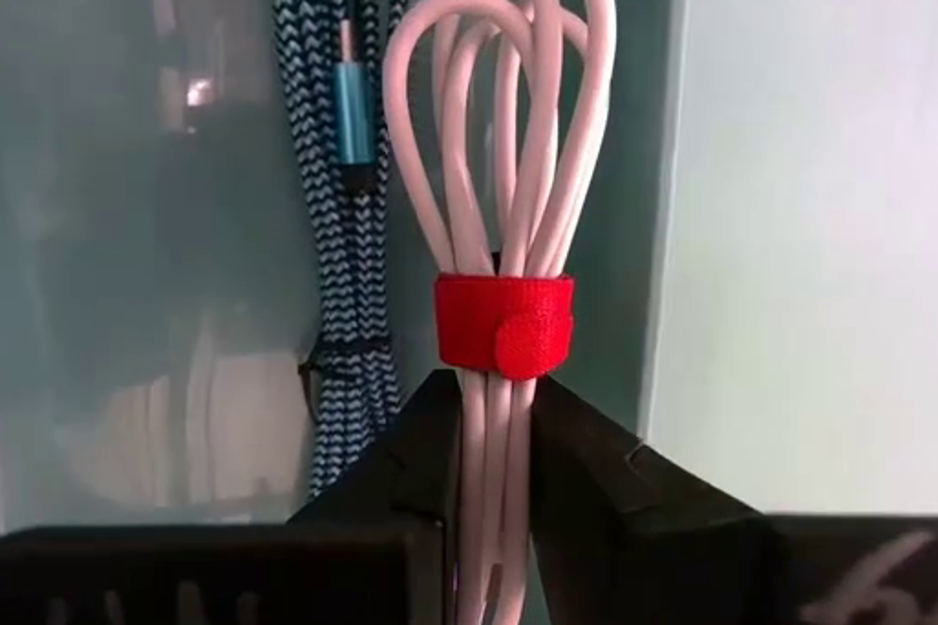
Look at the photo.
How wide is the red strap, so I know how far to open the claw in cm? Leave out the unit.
1.9
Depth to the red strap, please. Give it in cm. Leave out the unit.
8.3
